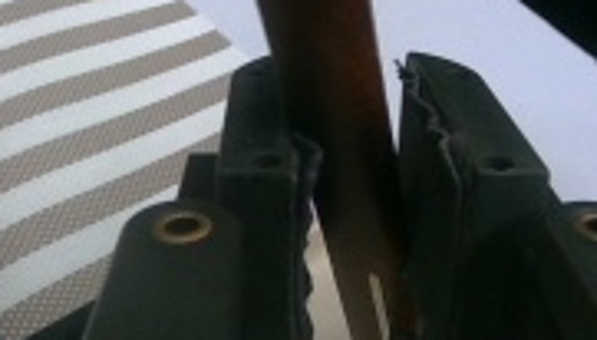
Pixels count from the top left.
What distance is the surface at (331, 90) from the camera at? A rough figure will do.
9 centimetres
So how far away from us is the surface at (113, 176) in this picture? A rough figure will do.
24 centimetres
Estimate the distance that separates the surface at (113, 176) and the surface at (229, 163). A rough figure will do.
16 centimetres
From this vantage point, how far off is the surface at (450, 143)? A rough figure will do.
9 centimetres
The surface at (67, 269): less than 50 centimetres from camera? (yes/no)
yes
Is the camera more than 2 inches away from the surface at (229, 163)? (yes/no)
yes
